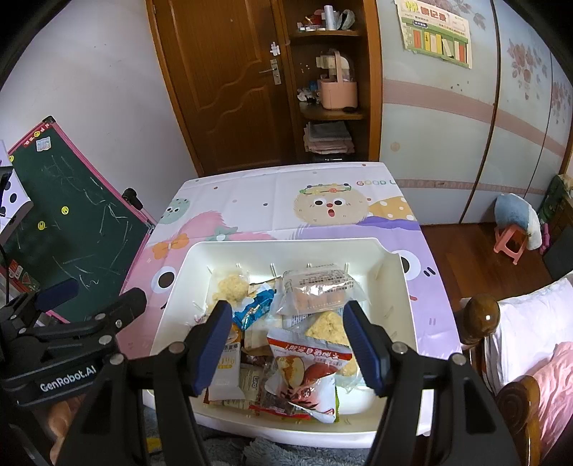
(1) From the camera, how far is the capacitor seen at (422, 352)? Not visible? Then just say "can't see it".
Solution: can't see it
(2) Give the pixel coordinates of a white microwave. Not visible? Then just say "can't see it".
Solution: can't see it
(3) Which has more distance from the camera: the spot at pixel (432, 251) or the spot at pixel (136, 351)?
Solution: The spot at pixel (432, 251).
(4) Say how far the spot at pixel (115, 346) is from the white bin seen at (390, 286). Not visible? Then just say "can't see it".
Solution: ~31.2 cm.
